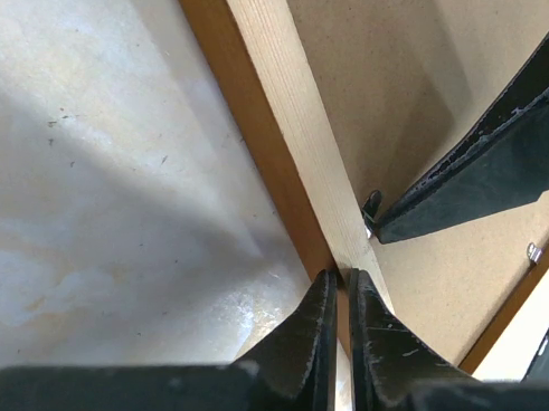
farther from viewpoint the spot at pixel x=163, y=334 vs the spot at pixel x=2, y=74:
the spot at pixel x=163, y=334
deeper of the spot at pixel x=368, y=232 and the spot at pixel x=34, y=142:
the spot at pixel x=368, y=232
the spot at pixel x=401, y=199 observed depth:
151 millimetres
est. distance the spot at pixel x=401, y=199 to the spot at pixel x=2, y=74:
107 millimetres
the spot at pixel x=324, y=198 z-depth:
131 millimetres
